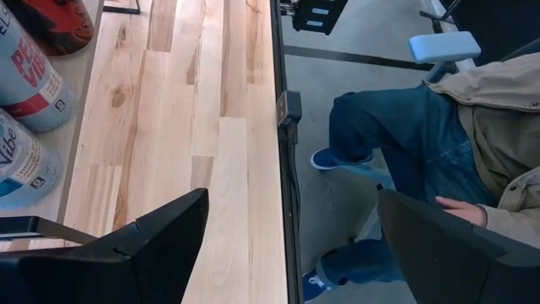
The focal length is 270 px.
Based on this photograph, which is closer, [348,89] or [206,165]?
[206,165]

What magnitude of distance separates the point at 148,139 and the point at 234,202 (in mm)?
158

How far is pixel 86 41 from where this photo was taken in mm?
272

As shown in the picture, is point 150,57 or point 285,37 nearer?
point 150,57

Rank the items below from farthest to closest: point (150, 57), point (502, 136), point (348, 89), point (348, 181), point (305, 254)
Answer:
point (348, 89)
point (348, 181)
point (305, 254)
point (502, 136)
point (150, 57)

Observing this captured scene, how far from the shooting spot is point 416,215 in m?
0.082

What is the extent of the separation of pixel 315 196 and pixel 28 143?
3.947 feet

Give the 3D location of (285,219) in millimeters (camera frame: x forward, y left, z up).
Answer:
(404, -20, -97)

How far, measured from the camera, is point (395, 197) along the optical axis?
9.5 cm

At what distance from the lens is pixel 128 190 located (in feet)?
1.216

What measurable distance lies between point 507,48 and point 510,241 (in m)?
2.145

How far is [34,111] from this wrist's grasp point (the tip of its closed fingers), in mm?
227

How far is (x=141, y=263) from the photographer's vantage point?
6.2 cm

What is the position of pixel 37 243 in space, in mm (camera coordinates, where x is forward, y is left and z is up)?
(325, 282, -107)

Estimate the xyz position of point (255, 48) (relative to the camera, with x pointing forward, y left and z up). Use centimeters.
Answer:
(51.4, 3.1, 19.9)

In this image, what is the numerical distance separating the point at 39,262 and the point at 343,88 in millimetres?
1688

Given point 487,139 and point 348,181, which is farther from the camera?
point 348,181

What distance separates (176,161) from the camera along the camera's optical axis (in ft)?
1.313

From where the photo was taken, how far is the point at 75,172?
0.364 metres

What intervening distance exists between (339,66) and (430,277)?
5.680 feet

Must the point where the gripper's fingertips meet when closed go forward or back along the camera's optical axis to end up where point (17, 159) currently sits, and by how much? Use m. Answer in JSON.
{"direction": "forward", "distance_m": 0.068}

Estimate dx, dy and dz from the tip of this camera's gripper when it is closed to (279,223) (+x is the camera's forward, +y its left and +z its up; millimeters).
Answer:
(290, -1, -82)

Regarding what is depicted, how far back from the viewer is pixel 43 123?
0.737ft

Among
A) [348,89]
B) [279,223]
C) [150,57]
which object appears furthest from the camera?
[348,89]

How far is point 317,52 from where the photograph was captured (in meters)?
1.668

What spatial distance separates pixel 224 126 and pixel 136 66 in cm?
17.8

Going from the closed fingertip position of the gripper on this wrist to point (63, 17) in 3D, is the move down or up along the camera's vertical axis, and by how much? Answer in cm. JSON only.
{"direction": "up", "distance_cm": 13.8}
